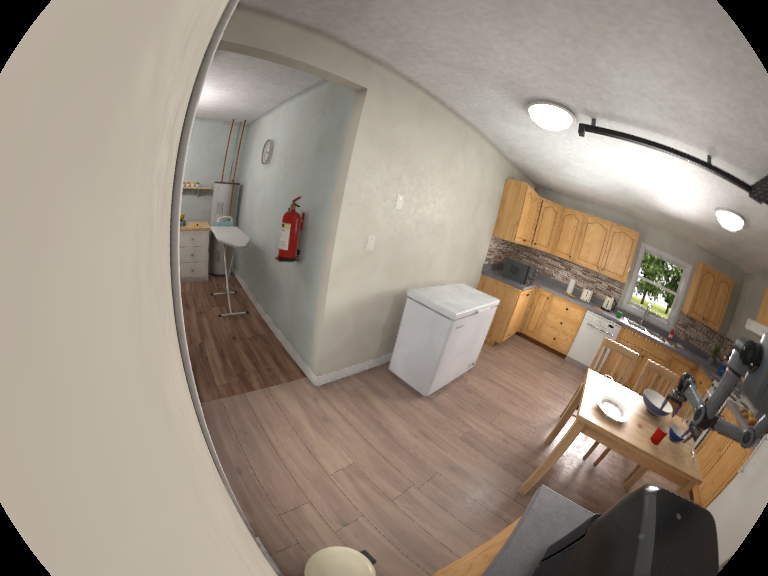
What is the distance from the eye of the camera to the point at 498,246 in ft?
11.371

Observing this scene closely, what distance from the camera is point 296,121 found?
6.720ft

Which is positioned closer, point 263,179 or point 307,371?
point 307,371

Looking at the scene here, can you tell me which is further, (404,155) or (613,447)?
(404,155)

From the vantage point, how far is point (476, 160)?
94.09 inches

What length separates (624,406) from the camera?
1.070 metres

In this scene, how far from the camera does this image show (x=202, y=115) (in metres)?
2.614

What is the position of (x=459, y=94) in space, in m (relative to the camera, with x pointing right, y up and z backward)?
(0.561, 1.437, -1.549)

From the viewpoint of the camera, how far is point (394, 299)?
229.6 cm

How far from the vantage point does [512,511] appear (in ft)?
3.598

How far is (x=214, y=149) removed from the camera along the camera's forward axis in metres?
3.117

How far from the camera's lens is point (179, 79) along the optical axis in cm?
8.8

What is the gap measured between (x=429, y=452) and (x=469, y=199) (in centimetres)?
233.9

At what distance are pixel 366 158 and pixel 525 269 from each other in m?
2.472

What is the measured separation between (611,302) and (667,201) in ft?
5.923

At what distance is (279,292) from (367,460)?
1692mm

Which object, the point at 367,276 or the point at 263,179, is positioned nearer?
the point at 367,276

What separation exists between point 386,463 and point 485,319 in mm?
1550

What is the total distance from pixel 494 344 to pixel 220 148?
16.369 ft

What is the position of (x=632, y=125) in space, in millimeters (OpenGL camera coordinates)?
(1534, 1003, -888)

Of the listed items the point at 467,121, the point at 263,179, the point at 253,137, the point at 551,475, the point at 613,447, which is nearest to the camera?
the point at 613,447

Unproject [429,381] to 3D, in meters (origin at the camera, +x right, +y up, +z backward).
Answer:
(0.371, -0.762, -2.050)

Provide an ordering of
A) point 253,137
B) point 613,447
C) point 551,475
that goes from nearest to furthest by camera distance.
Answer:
point 613,447
point 551,475
point 253,137
